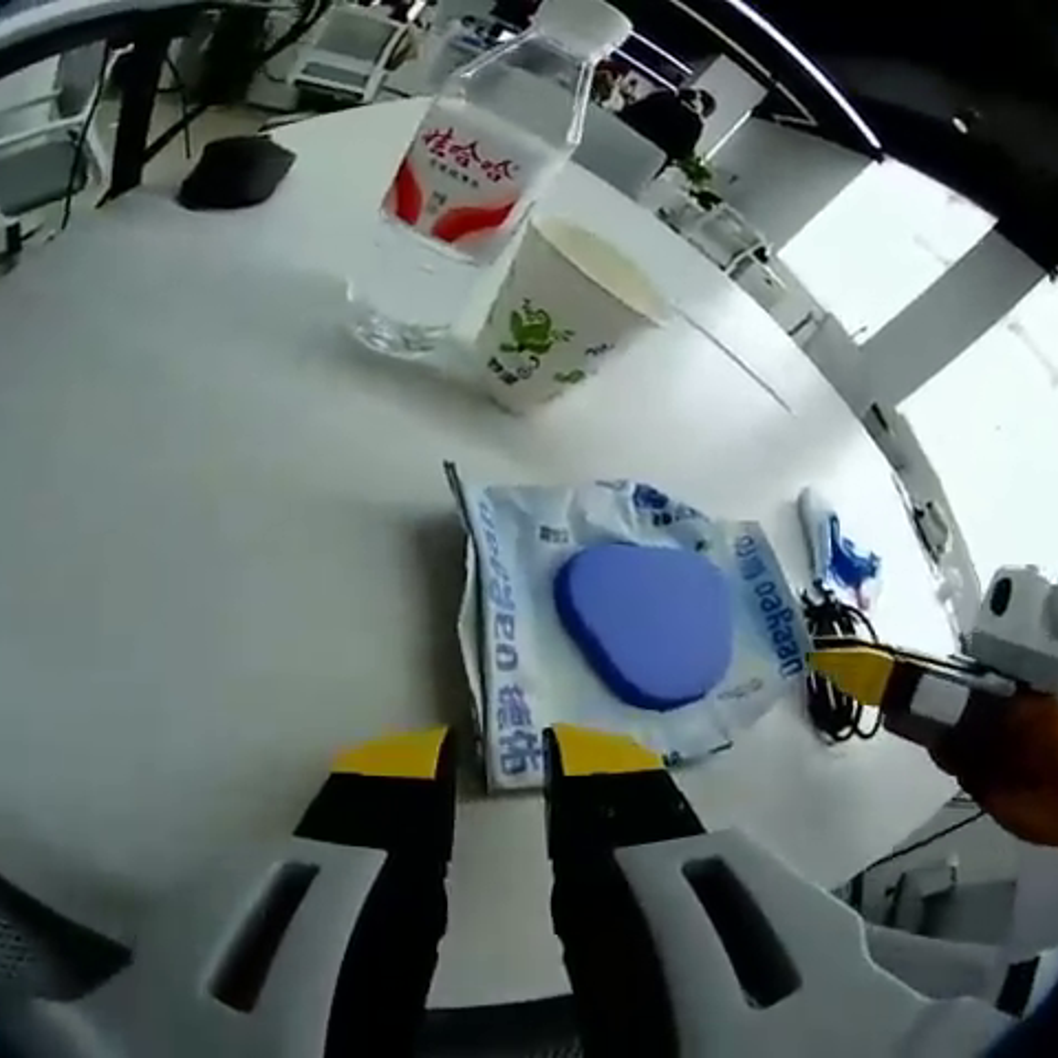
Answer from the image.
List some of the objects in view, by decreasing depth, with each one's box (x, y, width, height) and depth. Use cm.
1. blue and white package: [798, 487, 84, 124], 35.1 cm
2. black coiled cable: [802, 584, 80, 159], 23.9 cm
3. blue oval object: [553, 542, 181, 170], 18.0 cm
4. paper cup: [476, 218, 190, 194], 16.4 cm
5. blue and white package: [445, 465, 364, 326], 14.5 cm

